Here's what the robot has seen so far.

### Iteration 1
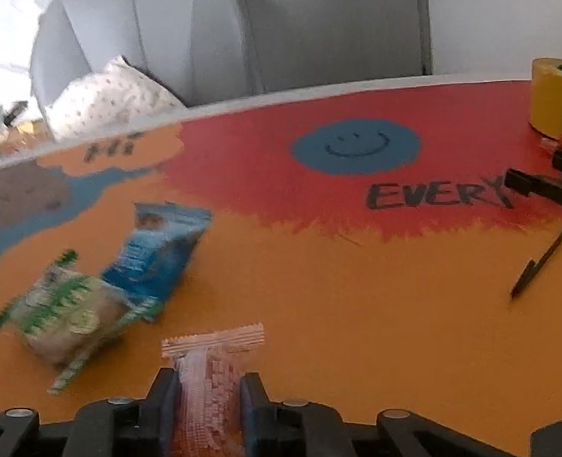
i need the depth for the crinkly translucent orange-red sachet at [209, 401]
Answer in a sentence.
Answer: From the lens, the crinkly translucent orange-red sachet at [209, 401] is about 0.12 metres away.
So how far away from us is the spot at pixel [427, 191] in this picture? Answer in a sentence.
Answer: The depth of the spot at pixel [427, 191] is 0.28 metres.
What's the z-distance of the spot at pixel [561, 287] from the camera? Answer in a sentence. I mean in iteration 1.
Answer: The spot at pixel [561, 287] sits 0.20 metres from the camera.

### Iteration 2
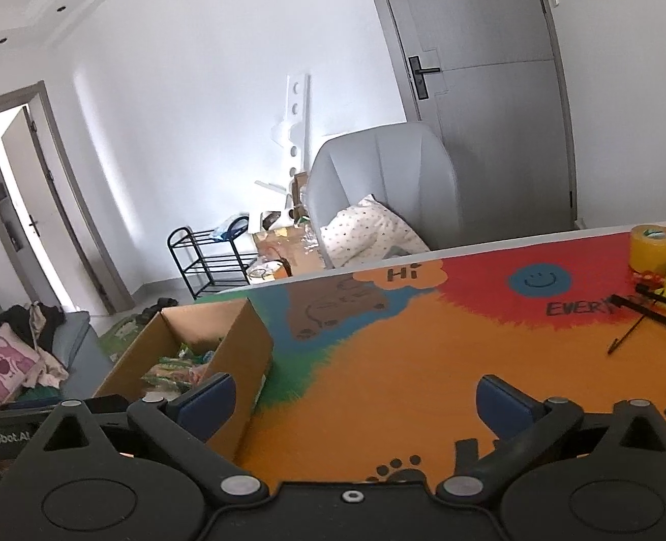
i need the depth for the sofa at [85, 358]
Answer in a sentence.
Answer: In camera coordinates, the sofa at [85, 358] has a depth of 1.50 metres.
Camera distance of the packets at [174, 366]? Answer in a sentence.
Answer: The packets at [174, 366] have a depth from the camera of 0.43 metres.
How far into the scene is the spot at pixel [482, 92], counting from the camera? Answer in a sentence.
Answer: Seen from the camera, the spot at pixel [482, 92] lies at a depth of 1.70 metres.
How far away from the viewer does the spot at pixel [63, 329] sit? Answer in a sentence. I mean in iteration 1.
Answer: The depth at the spot at pixel [63, 329] is 0.20 metres.
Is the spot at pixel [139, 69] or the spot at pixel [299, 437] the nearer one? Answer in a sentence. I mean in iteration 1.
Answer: Between the spot at pixel [139, 69] and the spot at pixel [299, 437], the one more in the foreground is the spot at pixel [299, 437].
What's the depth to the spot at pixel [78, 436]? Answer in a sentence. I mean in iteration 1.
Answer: The depth at the spot at pixel [78, 436] is 0.07 metres.
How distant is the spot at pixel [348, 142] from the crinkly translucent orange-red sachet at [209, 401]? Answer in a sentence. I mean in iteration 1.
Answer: distance from the crinkly translucent orange-red sachet at [209, 401] to the spot at pixel [348, 142] is roughly 0.27 metres
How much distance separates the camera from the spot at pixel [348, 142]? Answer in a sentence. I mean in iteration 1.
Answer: Judging by eye, the spot at pixel [348, 142] is 0.35 metres from the camera.
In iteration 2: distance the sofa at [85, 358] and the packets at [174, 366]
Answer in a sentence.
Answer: Going straight from the sofa at [85, 358] to the packets at [174, 366] covers 1.48 metres.
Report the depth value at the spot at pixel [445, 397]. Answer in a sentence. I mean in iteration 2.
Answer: Relative to the camera, the spot at pixel [445, 397] sits at a depth of 0.36 metres.
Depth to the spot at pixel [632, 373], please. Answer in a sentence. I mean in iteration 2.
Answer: The spot at pixel [632, 373] lies at roughly 0.29 metres from the camera.
